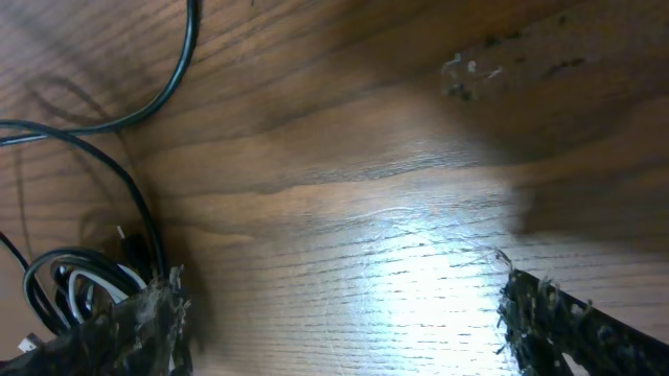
What's the z-distance of the point at (427, 327) from the camera?
(A) 6.0 centimetres
(B) 13.4 centimetres
(C) 9.0 centimetres
Answer: B
Distance from camera to the point at (211, 150): does it exceed 20 centimetres?
(A) Yes
(B) No
Answer: B
How far does the camera sit from the point at (20, 227)?
(A) 36.9 centimetres
(B) 24.5 centimetres
Answer: B
Give me the depth of the point at (336, 262).
(A) 14.3 centimetres
(B) 24.5 centimetres
(C) 42.1 centimetres
(D) 8.3 centimetres
Answer: A
